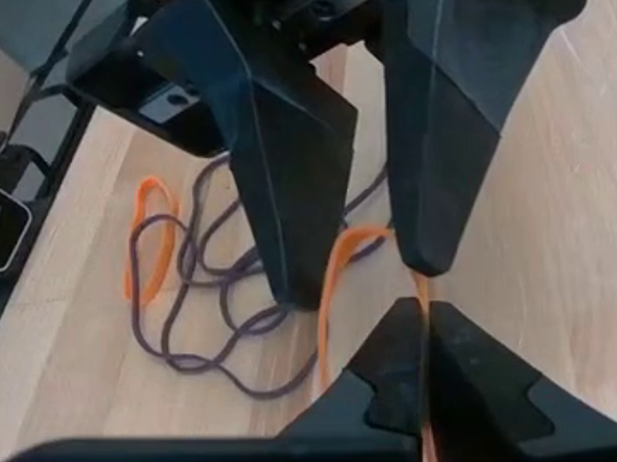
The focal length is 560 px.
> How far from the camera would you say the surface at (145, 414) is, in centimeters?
Approximately 23.4 cm.
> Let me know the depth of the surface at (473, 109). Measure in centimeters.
Estimated at 10.5 cm.
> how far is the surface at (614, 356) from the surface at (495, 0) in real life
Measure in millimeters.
Around 118 mm, point to point.
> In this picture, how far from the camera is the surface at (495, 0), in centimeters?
About 11.5 cm from the camera.
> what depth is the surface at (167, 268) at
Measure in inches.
The depth is 10.8 in.
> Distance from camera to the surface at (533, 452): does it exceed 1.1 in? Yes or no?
yes
